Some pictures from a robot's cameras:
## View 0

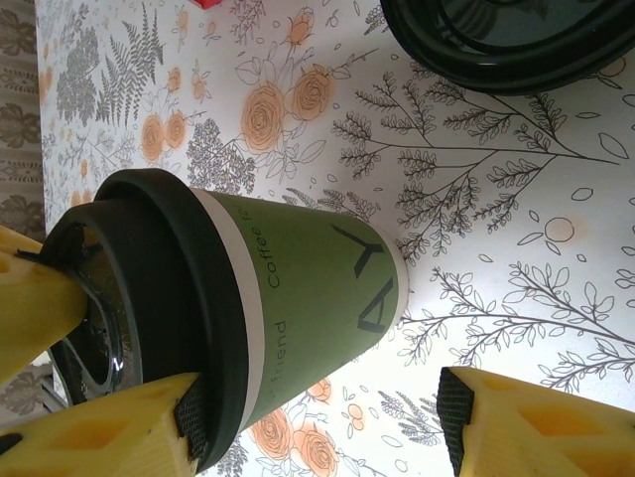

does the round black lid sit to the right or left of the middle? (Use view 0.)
right
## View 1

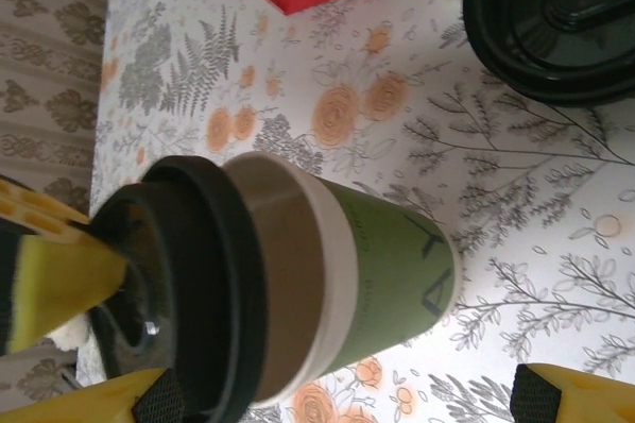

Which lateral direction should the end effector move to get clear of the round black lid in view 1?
right
